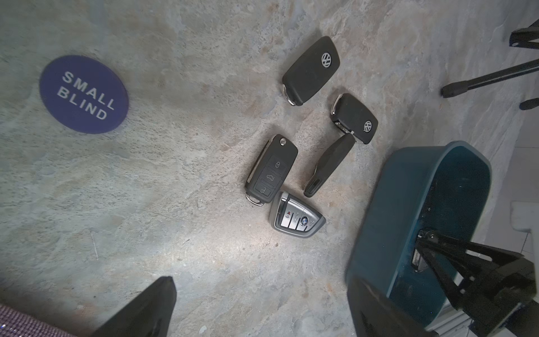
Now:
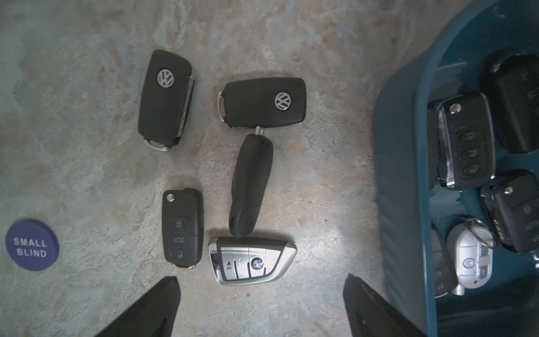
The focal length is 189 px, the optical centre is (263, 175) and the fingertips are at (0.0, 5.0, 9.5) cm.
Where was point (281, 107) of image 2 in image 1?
[365, 129]
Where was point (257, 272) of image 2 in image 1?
[300, 227]
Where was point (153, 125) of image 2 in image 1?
[301, 82]
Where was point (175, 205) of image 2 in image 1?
[282, 149]
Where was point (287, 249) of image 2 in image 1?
[322, 219]
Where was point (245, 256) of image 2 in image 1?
[301, 212]
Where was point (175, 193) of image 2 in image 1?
[287, 140]
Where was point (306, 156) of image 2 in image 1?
[351, 165]
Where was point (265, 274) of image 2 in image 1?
[304, 231]
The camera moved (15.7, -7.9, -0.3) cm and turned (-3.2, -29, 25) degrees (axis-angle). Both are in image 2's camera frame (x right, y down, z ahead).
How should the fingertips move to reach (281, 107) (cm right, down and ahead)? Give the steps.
In image 1: (365, 129)
Lens distortion: small
Without the rotation = (365, 129) rotated by (3.2, 29, -25) degrees = (497, -2)
Parallax in x = 497 − 281 = 216 px
Pixels from centre = 497 − 263 = 234 px
Depth = (focal length × move right − pixels from centre × move ahead) ÷ parallax = (189 × 15.7 − 234 × (-0.3)) ÷ 216 = (2967.3 − (-70.2)) ÷ 216 = 3037.5 ÷ 216 = 14.1 cm
Right of the camera ≈ 1.4 cm
Down from the camera ≈ -4.7 cm
Offset = (right, down, depth) − fingertips = (1.4, -4.7, 14.1) − (0.0, 5.0, 9.5) = (1.4, -9.7, 4.6) cm
Would closing now pinch that exact spot? no
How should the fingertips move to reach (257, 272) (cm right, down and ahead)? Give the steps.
In image 1: (300, 227)
Lens distortion: small
Without the rotation = (300, 227) rotated by (3.2, 29, -25) degrees = (442, 179)
Parallax in x = 442 − 257 = 185 px
Pixels from centre = 442 − 263 = 179 px
Depth = (focal length × move right − pixels from centre × move ahead) ÷ parallax = (189 × 15.7 − 179 × (-0.3)) ÷ 185 = (2967.3 − (-53.7)) ÷ 185 = 3021 ÷ 185 = 16.3 cm
Right of the camera ≈ -0.5 cm
Down from the camera ≈ 7.8 cm
Offset = (right, down, depth) − fingertips = (-0.5, 7.8, 16.3) − (0.0, 5.0, 9.5) = (-0.5, 2.8, 6.8) cm
Would closing now pinch that exact spot? no
